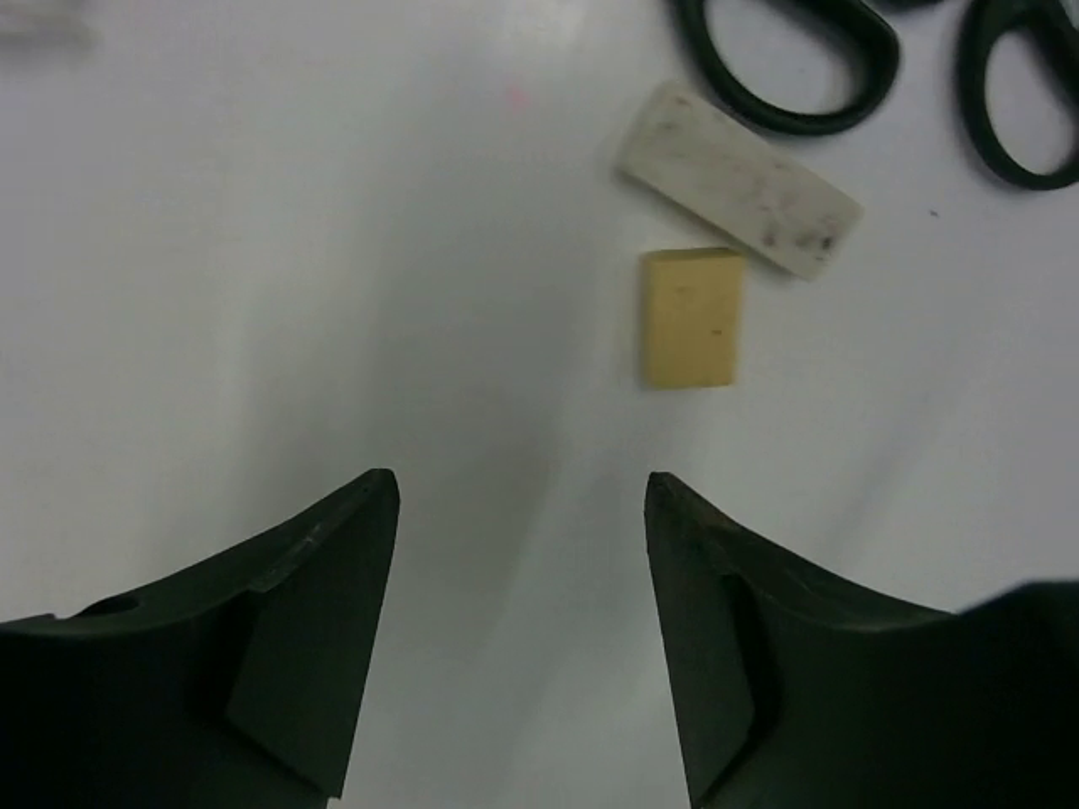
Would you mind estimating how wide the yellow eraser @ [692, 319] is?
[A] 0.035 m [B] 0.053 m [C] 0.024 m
[C]
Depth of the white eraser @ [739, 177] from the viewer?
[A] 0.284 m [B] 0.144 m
[B]
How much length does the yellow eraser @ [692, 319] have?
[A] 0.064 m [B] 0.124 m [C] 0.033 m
[C]
